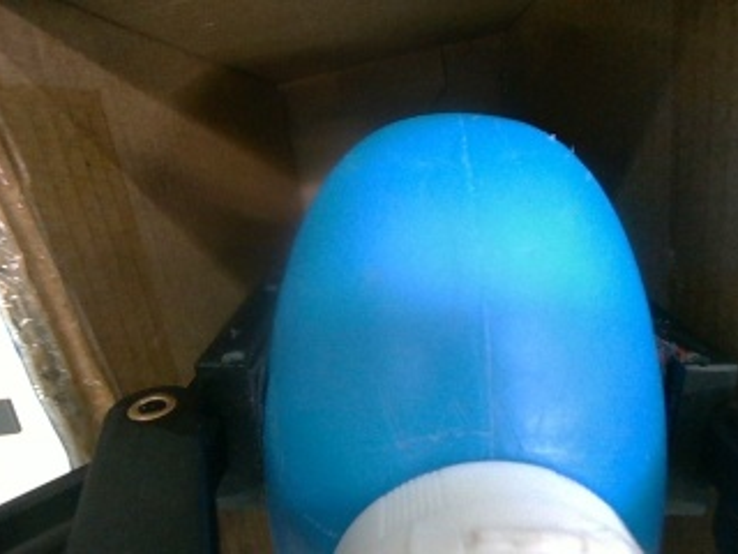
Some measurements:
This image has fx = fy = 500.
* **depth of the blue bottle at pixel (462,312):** 67 millimetres
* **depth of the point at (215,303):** 104 millimetres
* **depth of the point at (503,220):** 70 millimetres
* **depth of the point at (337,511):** 65 millimetres
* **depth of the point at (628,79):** 101 millimetres
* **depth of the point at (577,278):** 69 millimetres
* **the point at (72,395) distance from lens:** 70 millimetres
